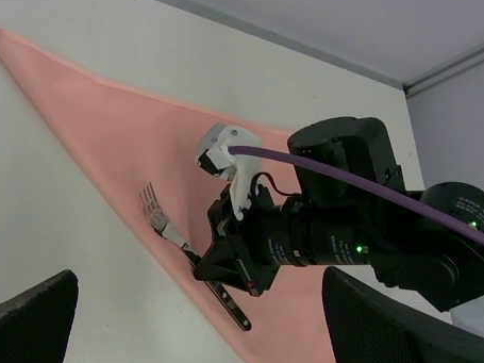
In which direction and by how much should the end effector translate sideways to align with the pink cloth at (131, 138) in inches?
Estimate: 3.0 in to the left.
What forward distance along the tool axis separates the fingertips from the fork in inches?
Something like 8.3 in.
After going 19 in forward, am I still short of the pink cloth? (Y/N)
N.
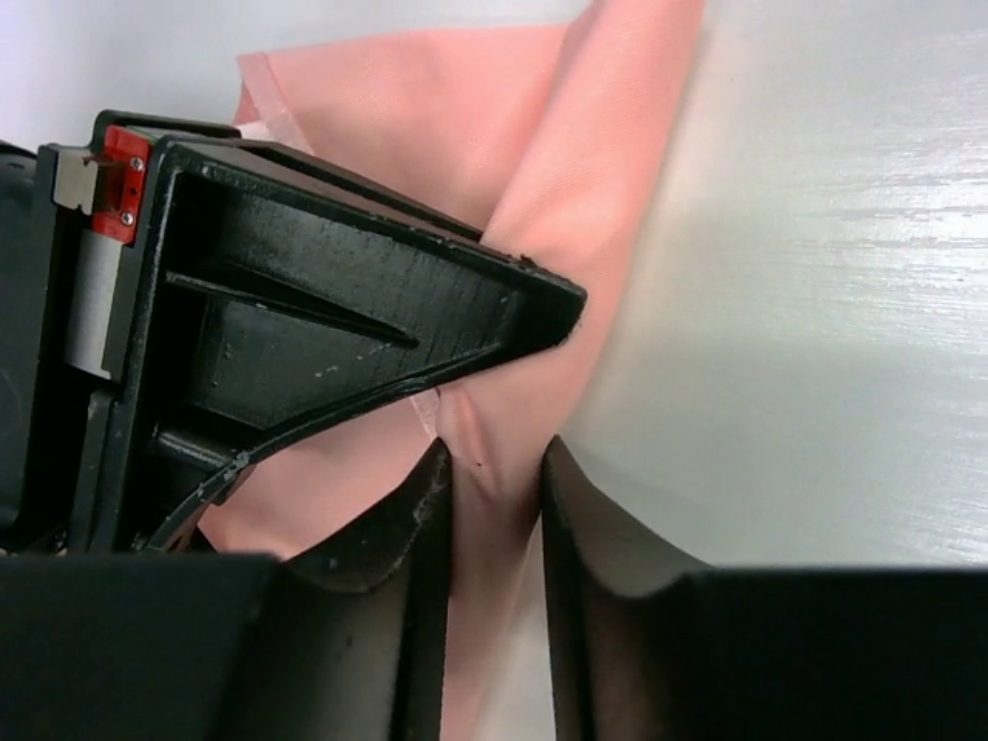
In which direction and by how much should the end effector translate sideways to align with the pink cloth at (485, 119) in inches?
Estimate: 0.1 in to the left.
What forward distance along the tool axis separates the fingertips from the pink cloth in inches?
Something like 2.9 in.
